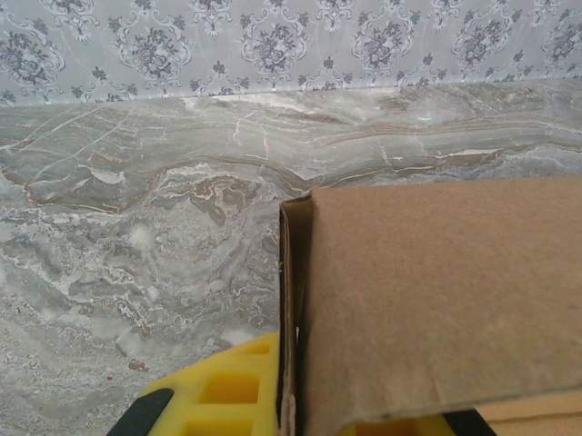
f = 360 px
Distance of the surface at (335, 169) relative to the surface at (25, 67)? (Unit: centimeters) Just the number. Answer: 30.2
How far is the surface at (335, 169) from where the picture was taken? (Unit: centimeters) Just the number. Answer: 30.7
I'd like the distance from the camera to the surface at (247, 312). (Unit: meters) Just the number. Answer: 0.225
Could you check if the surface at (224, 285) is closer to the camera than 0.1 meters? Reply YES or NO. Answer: NO
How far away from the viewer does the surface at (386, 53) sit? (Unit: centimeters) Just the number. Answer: 38.4
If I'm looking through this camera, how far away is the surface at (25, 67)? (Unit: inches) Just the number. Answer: 12.9
